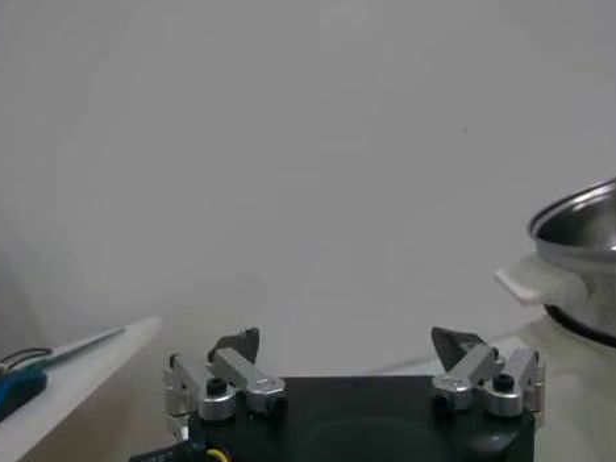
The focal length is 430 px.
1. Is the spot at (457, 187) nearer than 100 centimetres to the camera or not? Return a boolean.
True
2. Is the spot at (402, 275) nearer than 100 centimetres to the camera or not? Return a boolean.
True
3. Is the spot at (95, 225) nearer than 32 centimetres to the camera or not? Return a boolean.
False
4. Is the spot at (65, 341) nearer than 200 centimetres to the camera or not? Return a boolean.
True
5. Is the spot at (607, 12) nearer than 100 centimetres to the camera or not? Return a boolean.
True
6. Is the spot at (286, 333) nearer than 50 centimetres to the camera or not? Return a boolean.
False
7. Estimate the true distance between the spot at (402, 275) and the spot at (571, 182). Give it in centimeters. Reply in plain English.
They're about 28.1 centimetres apart.
